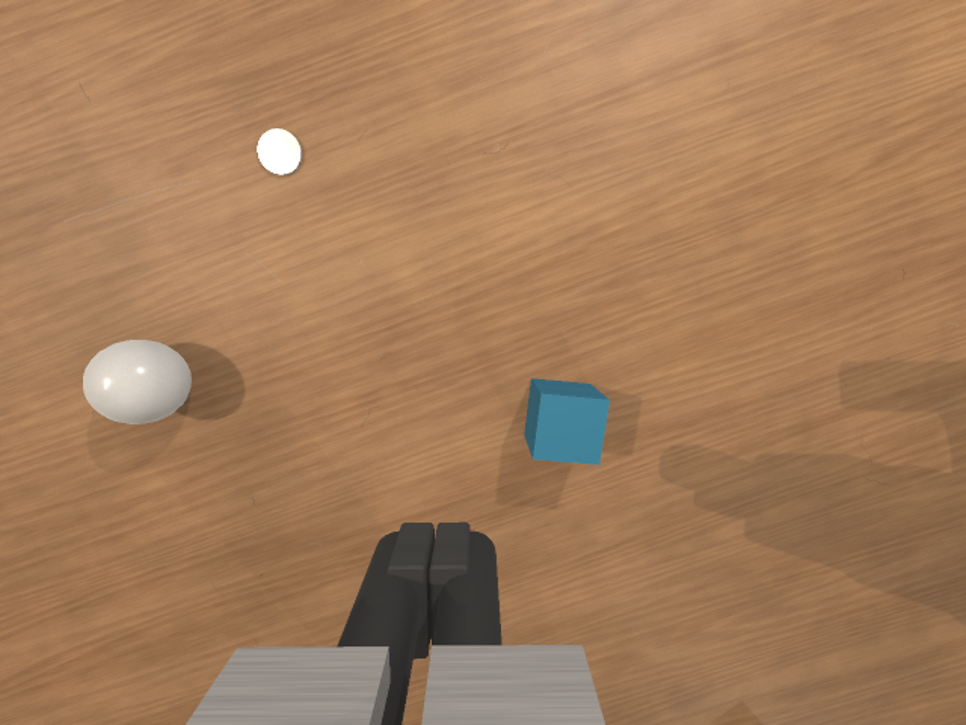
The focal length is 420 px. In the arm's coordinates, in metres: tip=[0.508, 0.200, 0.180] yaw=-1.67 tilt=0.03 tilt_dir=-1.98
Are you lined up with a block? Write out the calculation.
Block: at (565, 422)
Where the gripper would land: (455, 395)
Error right in the picture ≈ 0.056 m
Error up in the picture ≈ -0.005 m
Picture right, in the arm's axes = (cos(yaw), sin(yaw)) = (cos(-1.67), sin(-1.67)) = (-0.099, -0.995)
Picture up, in the arm's axes = (-sin(yaw), cos(yaw)) = (0.995, -0.099)
Move = error right * picture right + error up * picture up = 0.056 * (-0.099, -0.995) + (-0.005) * (0.995, -0.099) = (-0.011, -0.055) m
New position = tip + move = (0.508, 0.200) + (-0.011, -0.055) = (0.497, 0.145) m
Length of the move = sqrt((-0.011)^2 + (-0.055)^2) = 0.056 m
Lined up (within 0.02 m)? 0.056 >= 0.02, so no
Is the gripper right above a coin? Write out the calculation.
Coin: at (279, 151)
Where the gripper would land: (455, 395)
Error right in the picture ≈ -0.088 m
Error up in the picture ≈ 0.130 m
Picture right, in the arm's axes = (cos(yaw), sin(yaw)) = (cos(-1.67), sin(-1.67)) = (-0.099, -0.995)
Picture up, in the arm's axes = (-sin(yaw), cos(yaw)) = (0.995, -0.099)
Move = error right * picture right + error up * picture up = -0.088 * (-0.099, -0.995) + 0.130 * (0.995, -0.099) = (0.138, 0.075) m
New position = tip + move = (0.508, 0.200) + (0.138, 0.075) = (0.646, 0.275) m
Length of the move = sqrt(0.138^2 + 0.075^2) = 0.157 m
Lined up (within 0.02 m)? 0.157 >= 0.02, so no
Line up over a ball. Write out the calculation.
Ball: at (136, 381)
Where the gripper would land: (455, 395)
Error right in the picture ≈ -0.148 m
Error up in the picture ≈ 0.018 m
Picture right, in the arm's axes = (cos(yaw), sin(yaw)) = (cos(-1.67), sin(-1.67)) = (-0.099, -0.995)
Picture up, in the arm's axes = (-sin(yaw), cos(yaw)) = (0.995, -0.099)
Move = error right * picture right + error up * picture up = -0.148 * (-0.099, -0.995) + 0.018 * (0.995, -0.099) = (0.033, 0.145) m
New position = tip + move = (0.508, 0.200) + (0.033, 0.145) = (0.541, 0.345) m
Length of the move = sqrt(0.033^2 + 0.145^2) = 0.149 m
Already lined up (within 0.02 m)? 0.149 >= 0.02, so no
